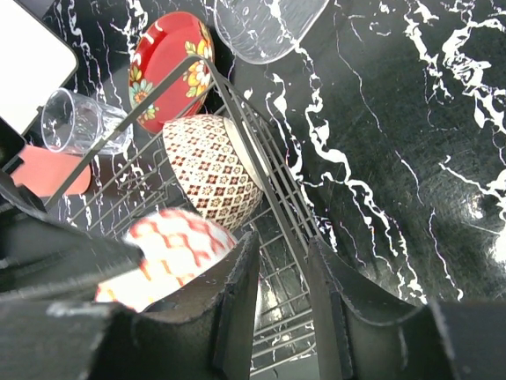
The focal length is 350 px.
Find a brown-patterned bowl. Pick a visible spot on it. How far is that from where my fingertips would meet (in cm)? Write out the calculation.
Where the fingertips would meet: at (281, 244), depth ~ 14.9 cm
Brown-patterned bowl: at (211, 174), depth ~ 26.3 cm
Ahead = object depth - fingertip depth = 26.3 - 14.9 = 11.4 cm
Right of the fingertips ~ -5.4 cm
Down from the fingertips ~ -3.9 cm
Distance = sqrt(ahead**2 + right**2 + down**2) = sqrt(11.4**2 + (-5.4)**2 + (-3.9)**2) = 13.2 cm
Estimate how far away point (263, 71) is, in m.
0.386
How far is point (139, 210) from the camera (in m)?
0.489
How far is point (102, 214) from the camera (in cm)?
53.7
